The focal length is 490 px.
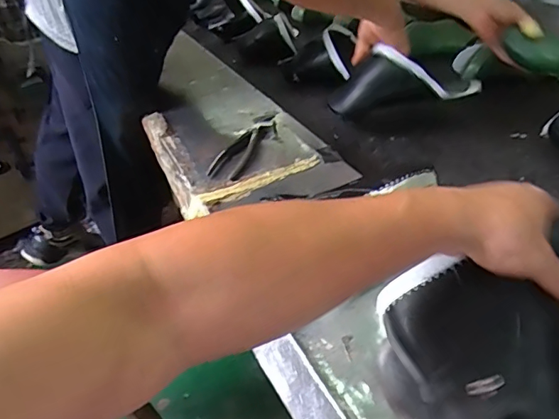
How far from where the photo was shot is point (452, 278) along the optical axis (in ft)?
1.366

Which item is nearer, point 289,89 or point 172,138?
point 172,138

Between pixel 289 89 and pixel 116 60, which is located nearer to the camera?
pixel 116 60

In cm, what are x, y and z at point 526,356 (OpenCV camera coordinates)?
(18.3, 10.9, 37.3)

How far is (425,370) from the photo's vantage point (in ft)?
1.313

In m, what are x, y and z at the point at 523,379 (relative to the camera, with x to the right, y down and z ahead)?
(0.178, 0.124, 0.368)

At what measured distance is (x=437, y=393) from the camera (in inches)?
15.24

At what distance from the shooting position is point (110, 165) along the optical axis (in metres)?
0.996

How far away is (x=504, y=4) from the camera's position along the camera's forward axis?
0.886 metres

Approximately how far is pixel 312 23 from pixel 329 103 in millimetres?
681

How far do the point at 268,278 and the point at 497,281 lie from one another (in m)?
0.207

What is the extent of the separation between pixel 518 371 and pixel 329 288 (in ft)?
0.535

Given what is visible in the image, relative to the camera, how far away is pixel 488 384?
369mm

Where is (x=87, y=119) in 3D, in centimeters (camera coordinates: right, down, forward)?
(-37.3, -17.4, 93.5)

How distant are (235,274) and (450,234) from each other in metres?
0.156

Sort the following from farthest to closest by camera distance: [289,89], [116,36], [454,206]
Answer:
[289,89] > [116,36] > [454,206]

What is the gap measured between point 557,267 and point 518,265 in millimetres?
31

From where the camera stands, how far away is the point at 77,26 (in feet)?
2.709

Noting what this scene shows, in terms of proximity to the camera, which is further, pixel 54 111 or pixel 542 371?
pixel 54 111

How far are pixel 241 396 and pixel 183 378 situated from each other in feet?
0.564

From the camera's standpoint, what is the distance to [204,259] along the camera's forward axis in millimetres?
291

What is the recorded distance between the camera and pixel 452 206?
34.6 centimetres

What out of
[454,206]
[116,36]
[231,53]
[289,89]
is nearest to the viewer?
[454,206]
